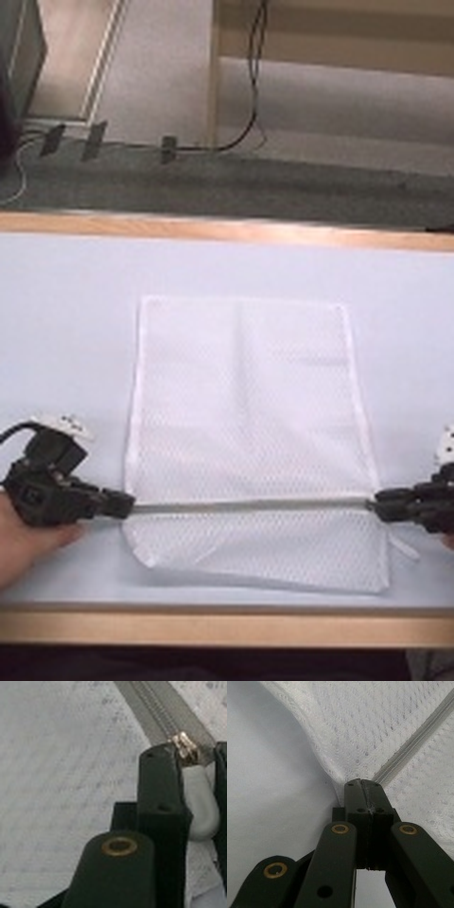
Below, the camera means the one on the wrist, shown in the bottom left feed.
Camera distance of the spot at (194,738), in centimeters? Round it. 12 centimetres
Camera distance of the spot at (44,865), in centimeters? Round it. 14 centimetres
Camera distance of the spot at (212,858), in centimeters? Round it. 10 centimetres
